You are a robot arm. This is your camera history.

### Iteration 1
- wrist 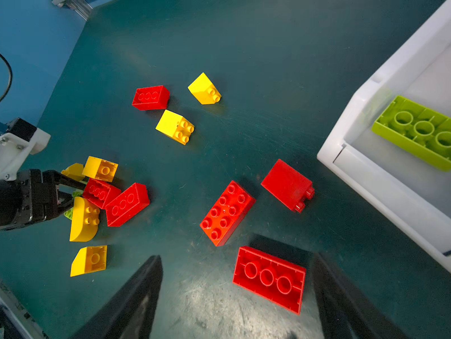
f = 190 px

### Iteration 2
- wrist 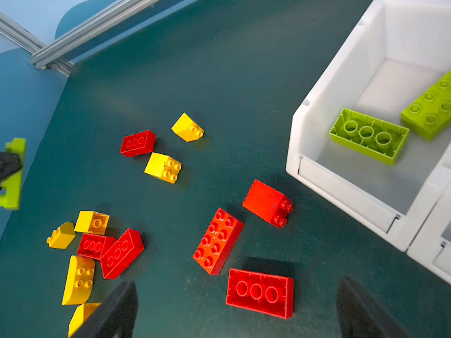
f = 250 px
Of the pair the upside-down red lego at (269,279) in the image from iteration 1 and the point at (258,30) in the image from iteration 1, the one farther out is the point at (258,30) in the image from iteration 1.
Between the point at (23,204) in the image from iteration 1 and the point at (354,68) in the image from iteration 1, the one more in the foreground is the point at (354,68) in the image from iteration 1.
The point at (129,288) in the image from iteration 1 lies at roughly 0.073 metres from the camera.
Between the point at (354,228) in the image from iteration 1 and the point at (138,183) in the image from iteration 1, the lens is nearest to the point at (354,228) in the image from iteration 1.
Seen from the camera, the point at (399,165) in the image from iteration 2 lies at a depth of 0.243 metres.
